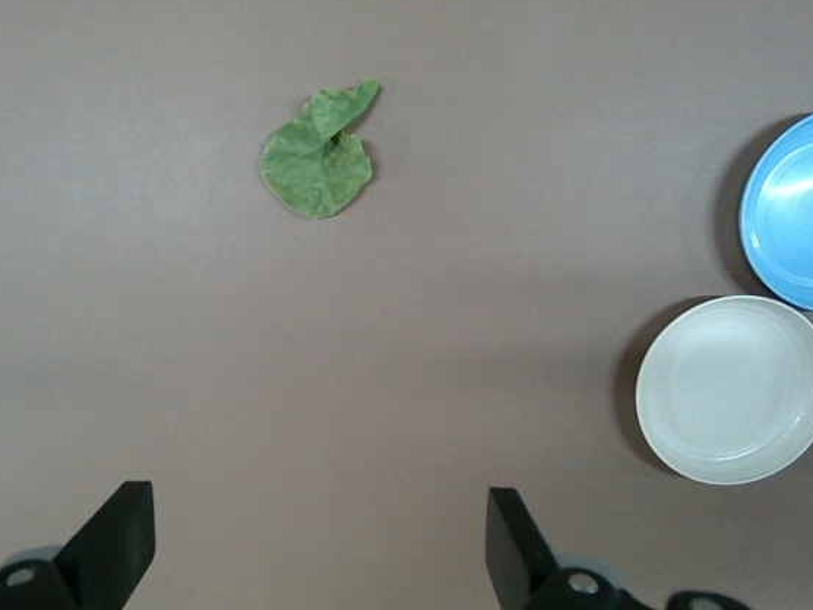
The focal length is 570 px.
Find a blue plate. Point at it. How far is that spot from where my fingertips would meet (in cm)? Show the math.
Where the fingertips would meet: at (321, 514), depth ~ 16.4 cm
Blue plate: at (780, 212), depth ~ 55.7 cm
Forward = object depth - fingertip depth = 55.7 - 16.4 = 39.3 cm
Right of the fingertips ~ 43.0 cm
Down from the fingertips ~ -14.9 cm
Straight-line distance = sqrt(forward**2 + right**2 + down**2) = sqrt(39.3**2 + 43.0**2 + (-14.9)**2) = 60.1 cm
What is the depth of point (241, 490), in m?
0.613
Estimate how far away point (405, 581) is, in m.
0.625
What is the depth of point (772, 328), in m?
0.573
